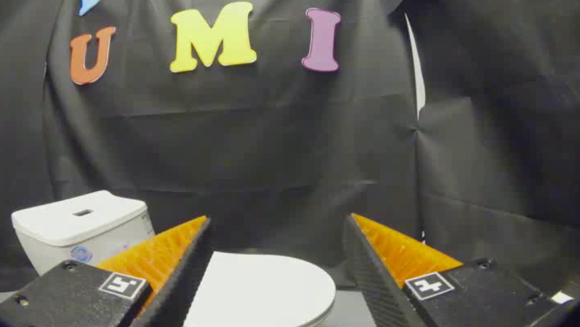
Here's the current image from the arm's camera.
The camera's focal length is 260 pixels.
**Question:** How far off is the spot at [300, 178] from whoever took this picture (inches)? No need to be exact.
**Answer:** 43 inches

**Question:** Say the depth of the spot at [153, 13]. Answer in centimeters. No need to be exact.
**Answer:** 88 centimeters

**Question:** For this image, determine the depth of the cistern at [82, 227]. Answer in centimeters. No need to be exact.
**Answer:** 41 centimeters

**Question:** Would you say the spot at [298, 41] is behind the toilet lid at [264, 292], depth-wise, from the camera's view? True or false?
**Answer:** True

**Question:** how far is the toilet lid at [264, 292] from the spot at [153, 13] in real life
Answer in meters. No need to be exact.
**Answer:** 1.27 meters

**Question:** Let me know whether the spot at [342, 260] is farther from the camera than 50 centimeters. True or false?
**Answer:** True

